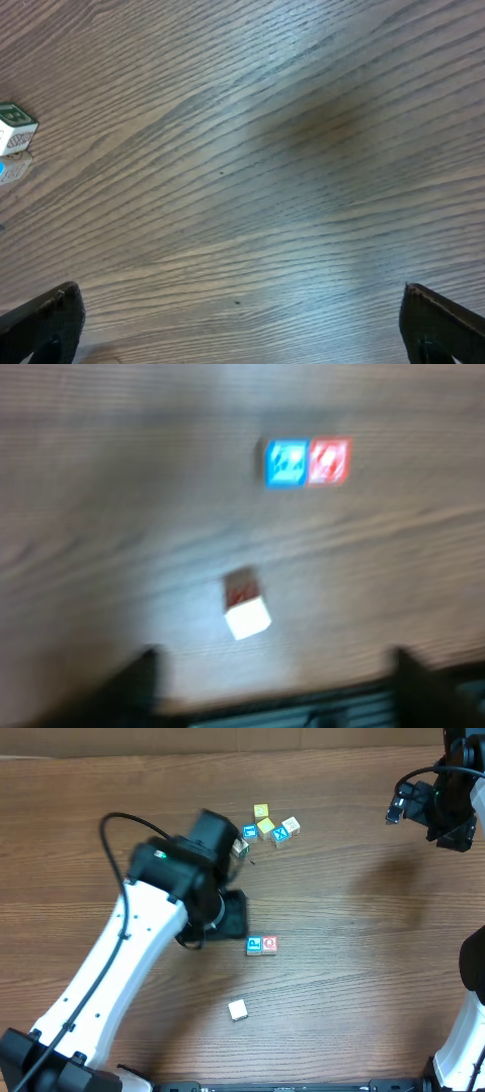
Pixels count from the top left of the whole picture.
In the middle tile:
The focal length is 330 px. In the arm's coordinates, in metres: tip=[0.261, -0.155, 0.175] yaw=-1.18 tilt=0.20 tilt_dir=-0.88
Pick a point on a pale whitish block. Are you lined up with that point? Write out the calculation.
Pale whitish block: pixel (248, 616)
Going straight down, the gripper lands at: (227, 499)
Gap right in the image ≈ 0.013 m
Gap up in the image ≈ -0.093 m
Image right, in the arm's axes = (cos(yaw), sin(yaw)) = (cos(-1.18), sin(-1.18)) = (0.381, -0.925)
Image up, in the arm's axes = (-sin(yaw), cos(yaw)) = (0.925, 0.381)
Move = gap right · image right + gap up · image up = 0.013 · (0.381, -0.925) + (-0.093) · (0.925, 0.381) = (-0.081, -0.047) m
New position = tip + move = (0.261, -0.155) + (-0.081, -0.047) = (0.180, -0.202) m
Distance to move = √((-0.081)² + (-0.047)²) = 0.094 m
Lined up (within 0.02 m)? 0.094 ≥ 0.02, so no
